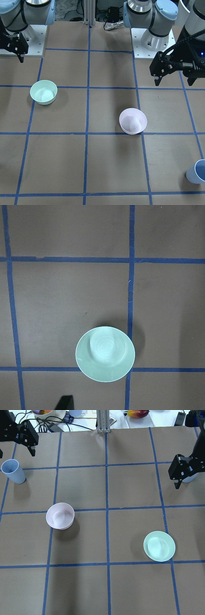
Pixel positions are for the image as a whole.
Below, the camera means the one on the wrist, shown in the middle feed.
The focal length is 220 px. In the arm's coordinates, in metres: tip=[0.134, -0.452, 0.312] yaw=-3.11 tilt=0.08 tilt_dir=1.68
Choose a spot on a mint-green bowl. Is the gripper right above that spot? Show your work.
Mint-green bowl: pixel (104, 353)
Spot straight below the gripper: (128, 320)
Error right in the image: about -0.052 m
Error up in the image: about -0.073 m
Image right, in the arm's axes = (cos(yaw), sin(yaw)) = (cos(-3.11), sin(-3.11)) = (-1.000, -0.032)
Image up, in the arm's axes = (-sin(yaw), cos(yaw)) = (0.032, -1.000)
Move = error right * image right + error up * image up = -0.052 * (-1.000, -0.032) + (-0.073) * (0.032, -1.000) = (0.050, 0.075) m
Goal = tip + move = (0.134, -0.452) + (0.050, 0.075) = (0.184, -0.377) m
Distance to move = sqrt(0.050^2 + 0.075^2) = 0.090 m
Lined up (within 0.02 m)? 0.090 >= 0.02, so no
